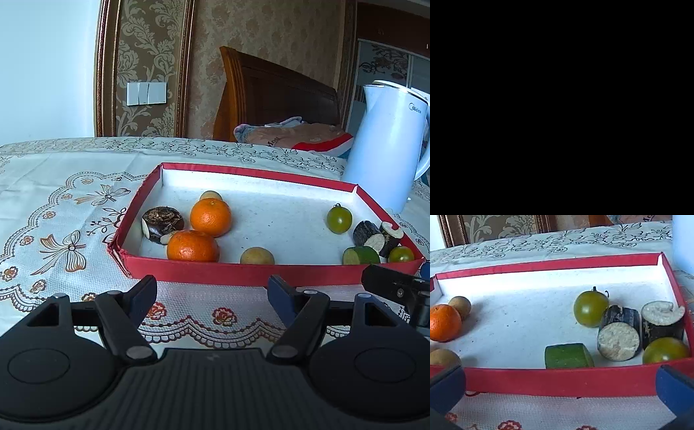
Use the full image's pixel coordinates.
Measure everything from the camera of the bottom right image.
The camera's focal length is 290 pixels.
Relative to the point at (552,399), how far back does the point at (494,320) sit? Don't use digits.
eleven centimetres
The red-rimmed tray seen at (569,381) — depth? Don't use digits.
nineteen centimetres
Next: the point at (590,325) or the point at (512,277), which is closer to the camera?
the point at (590,325)
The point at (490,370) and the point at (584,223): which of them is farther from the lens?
the point at (584,223)
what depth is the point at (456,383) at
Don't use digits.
eleven centimetres
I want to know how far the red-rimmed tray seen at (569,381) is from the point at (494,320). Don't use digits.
fifteen centimetres
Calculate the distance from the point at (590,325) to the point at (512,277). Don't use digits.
fifteen centimetres
